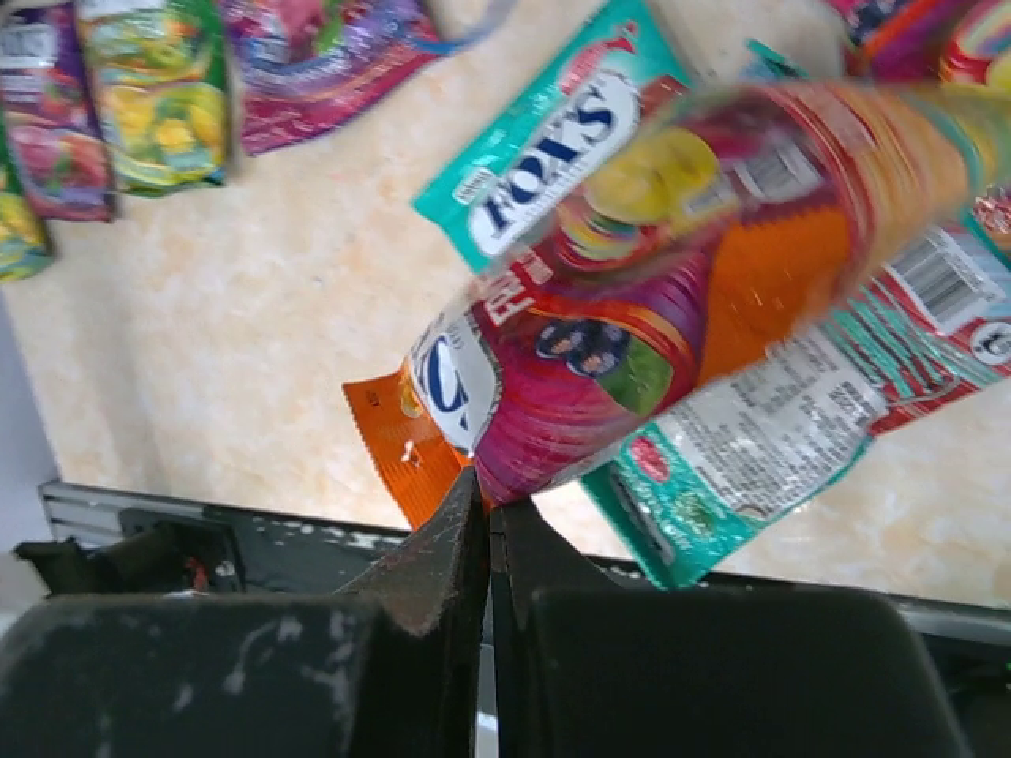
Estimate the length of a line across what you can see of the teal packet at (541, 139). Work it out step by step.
True size ≈ 13.0 cm
Edges: (443, 229), (661, 31)
Apparent size = √((661 - 443)² + (229 - 31)²) = 294 px
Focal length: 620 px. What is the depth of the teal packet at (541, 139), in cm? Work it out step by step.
Distance from the camera = focal length × true size / apparent size = 620 × 13.0 / 294 = 27.4 cm
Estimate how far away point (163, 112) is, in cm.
38.7
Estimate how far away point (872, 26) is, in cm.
18.6
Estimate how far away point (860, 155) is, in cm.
13.8
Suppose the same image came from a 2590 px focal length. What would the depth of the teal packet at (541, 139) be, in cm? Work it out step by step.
Distance from the camera = focal length × true size / apparent size = 2590 × 13.0 / 294 = 114.5 cm
